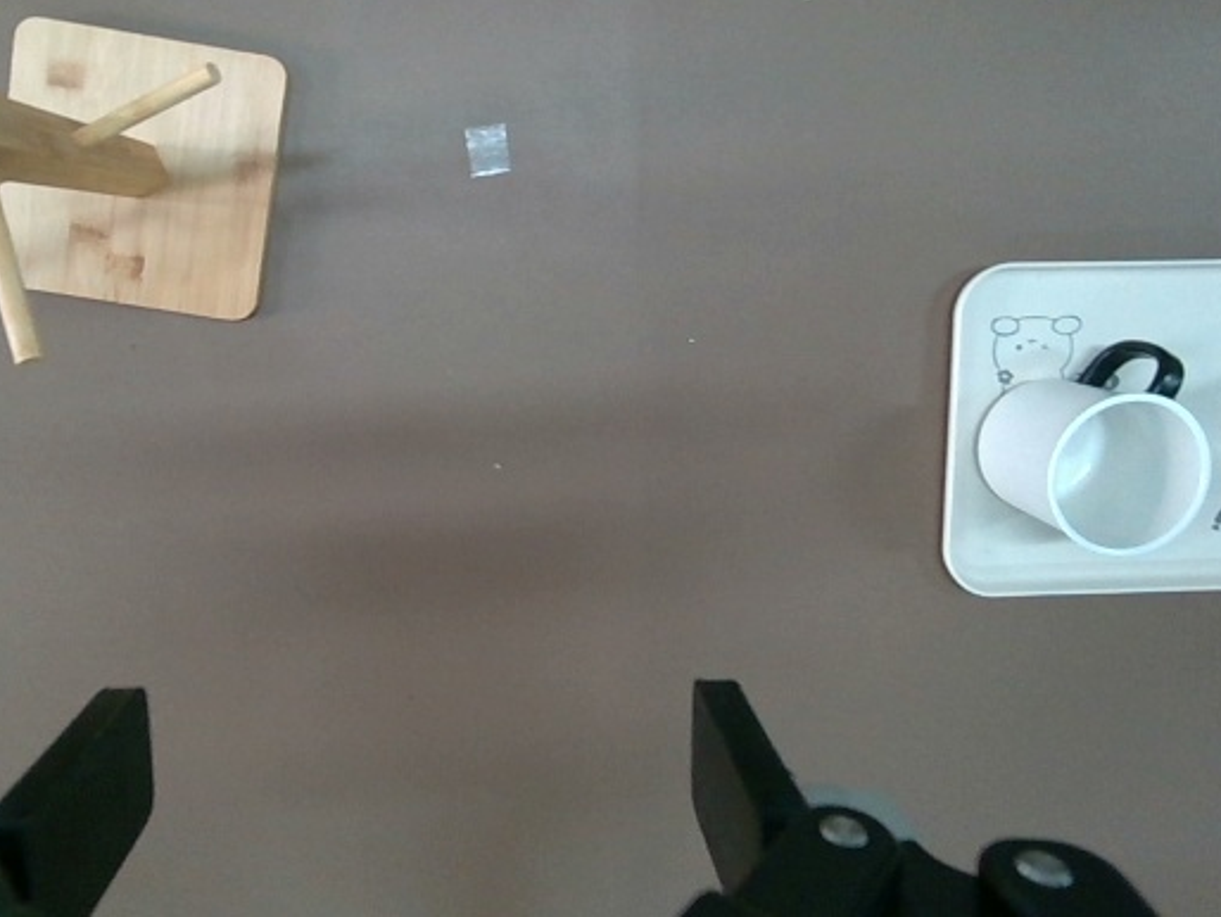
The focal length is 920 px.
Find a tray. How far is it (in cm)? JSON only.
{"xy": [1029, 321], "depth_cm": 58.9}
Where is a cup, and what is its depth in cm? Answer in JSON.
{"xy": [1108, 466], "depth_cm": 59.4}
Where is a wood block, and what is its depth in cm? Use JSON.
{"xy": [174, 250], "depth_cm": 56.2}
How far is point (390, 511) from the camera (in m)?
0.590
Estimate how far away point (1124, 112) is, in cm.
57.6
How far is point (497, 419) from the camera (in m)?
0.585
